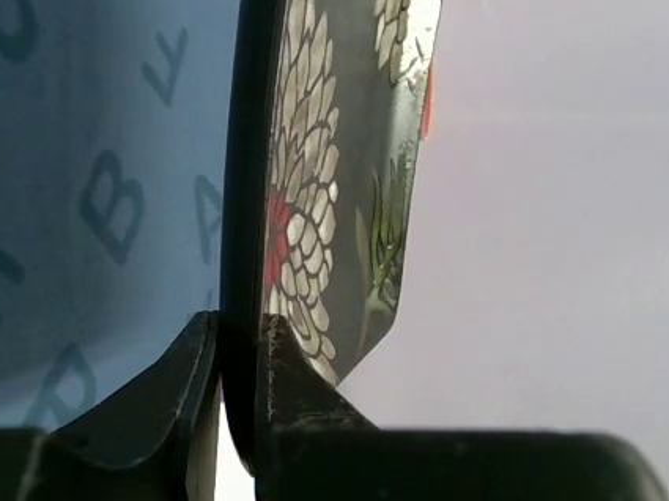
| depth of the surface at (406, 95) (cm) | 27 |
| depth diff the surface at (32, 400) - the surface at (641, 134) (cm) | -49 |
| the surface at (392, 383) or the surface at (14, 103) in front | surface at (14, 103) |
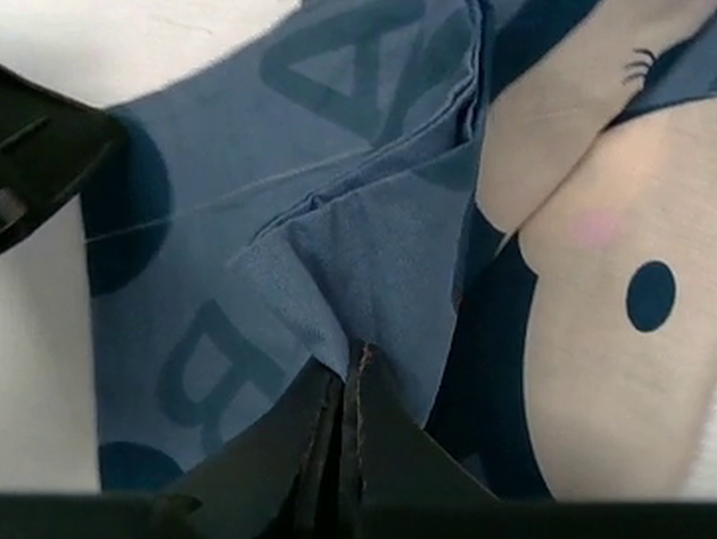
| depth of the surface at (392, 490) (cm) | 8 |
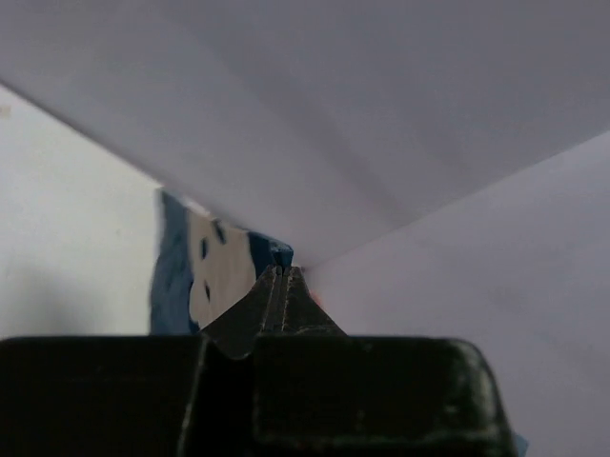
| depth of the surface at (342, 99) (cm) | 71 |
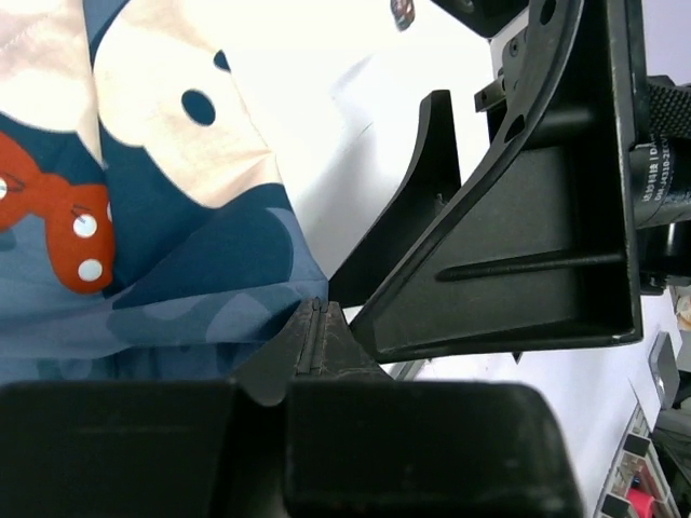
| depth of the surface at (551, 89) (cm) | 11 |
